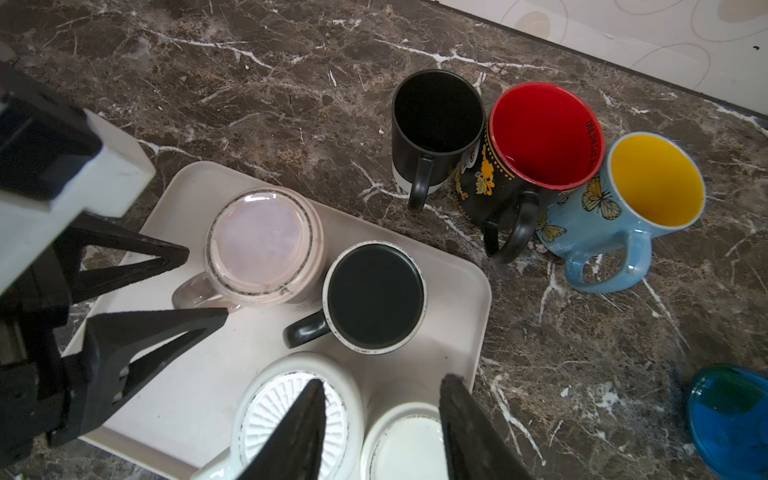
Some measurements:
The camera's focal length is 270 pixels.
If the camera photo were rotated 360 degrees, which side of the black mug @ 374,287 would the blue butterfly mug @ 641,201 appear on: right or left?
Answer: Right
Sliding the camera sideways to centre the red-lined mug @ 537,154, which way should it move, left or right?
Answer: Right
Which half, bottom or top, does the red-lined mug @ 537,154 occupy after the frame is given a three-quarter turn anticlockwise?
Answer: Bottom
